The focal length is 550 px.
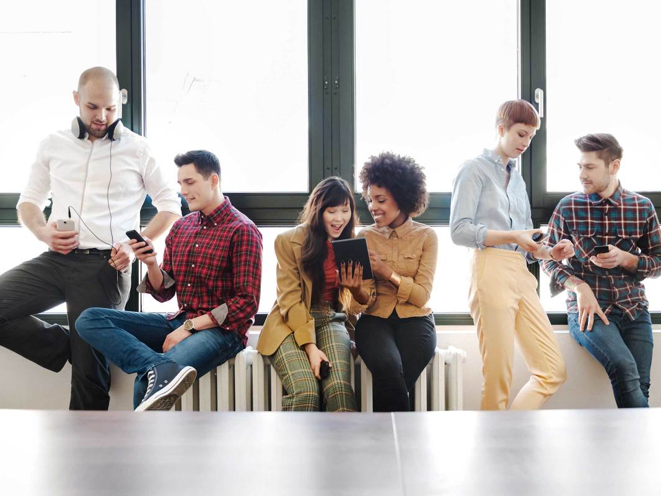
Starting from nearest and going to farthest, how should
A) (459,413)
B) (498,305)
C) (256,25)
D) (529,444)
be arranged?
(529,444) < (459,413) < (498,305) < (256,25)

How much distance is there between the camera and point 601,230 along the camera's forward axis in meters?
2.40

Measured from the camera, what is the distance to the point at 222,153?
2744mm

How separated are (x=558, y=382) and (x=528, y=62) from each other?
152 cm

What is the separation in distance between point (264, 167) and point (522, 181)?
4.02 feet

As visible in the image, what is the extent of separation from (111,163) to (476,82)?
1773 millimetres

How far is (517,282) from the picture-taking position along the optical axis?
2.29 m

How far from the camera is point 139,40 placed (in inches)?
106

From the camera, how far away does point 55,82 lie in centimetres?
275

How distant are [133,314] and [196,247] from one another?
362 mm

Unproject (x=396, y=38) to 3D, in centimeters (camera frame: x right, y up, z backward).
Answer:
(32, 103, -271)

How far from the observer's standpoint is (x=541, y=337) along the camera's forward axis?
230cm

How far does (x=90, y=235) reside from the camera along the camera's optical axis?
7.76 ft

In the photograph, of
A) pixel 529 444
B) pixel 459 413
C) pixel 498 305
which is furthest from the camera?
pixel 498 305

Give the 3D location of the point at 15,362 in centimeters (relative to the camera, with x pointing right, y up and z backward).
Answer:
(-146, -53, -255)

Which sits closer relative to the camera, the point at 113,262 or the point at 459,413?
the point at 459,413

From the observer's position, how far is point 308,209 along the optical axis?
7.58 feet

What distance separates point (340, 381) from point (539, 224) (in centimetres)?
139

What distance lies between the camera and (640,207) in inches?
94.7

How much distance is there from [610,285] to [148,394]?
1915 millimetres

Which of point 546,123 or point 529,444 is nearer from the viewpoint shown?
point 529,444

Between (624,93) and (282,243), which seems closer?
(282,243)

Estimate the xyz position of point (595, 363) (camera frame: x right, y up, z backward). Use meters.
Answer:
(1.23, -0.53, -2.54)
